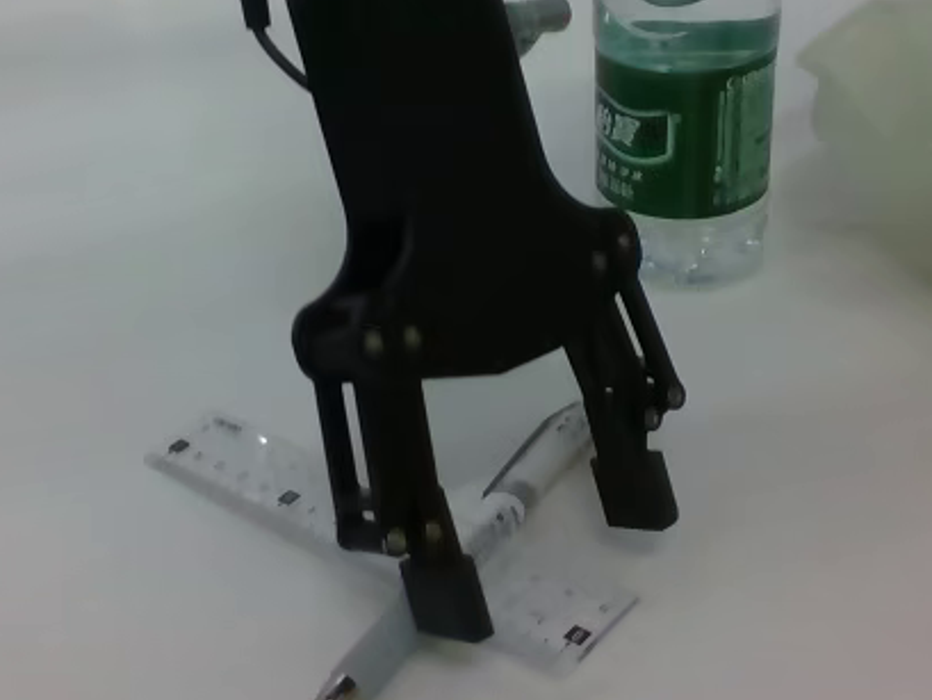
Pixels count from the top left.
Is the green label near (x=687, y=137)'s width under 26 millimetres? (Y/N)
N
So how far away from us is the green label near (x=687, y=137) in this picture (mm)?
446 millimetres
